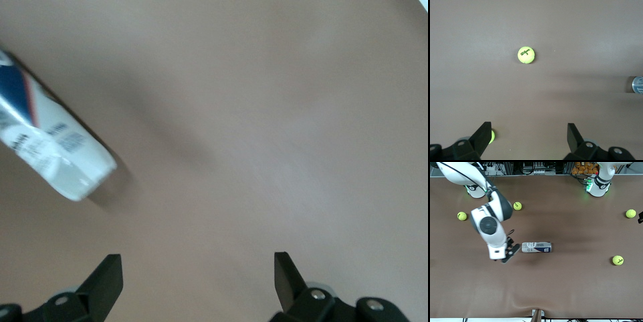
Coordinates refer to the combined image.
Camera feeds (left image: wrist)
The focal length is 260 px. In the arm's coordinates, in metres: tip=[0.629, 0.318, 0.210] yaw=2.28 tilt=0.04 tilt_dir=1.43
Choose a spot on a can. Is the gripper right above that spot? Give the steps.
Can: at (50, 143)
Spot straight below the gripper: (202, 182)
Gap right in the image ≈ -0.174 m
Gap up in the image ≈ 0.063 m
Image right, in the arm's axes = (cos(yaw), sin(yaw)) = (cos(2.28), sin(2.28)) = (-0.651, 0.759)
Image up, in the arm's axes = (-sin(yaw), cos(yaw)) = (-0.759, -0.651)
Move = gap right × image right + gap up × image up = -0.174 × (-0.651, 0.759) + 0.063 × (-0.759, -0.651) = (0.065, -0.173) m
Target = tip + move = (0.629, 0.318) + (0.065, -0.173) = (0.694, 0.145) m
Length of the move = √(0.065² + (-0.173)²) = 0.185 m
Lined up (within 0.02 m)? 0.185 ≥ 0.02, so no
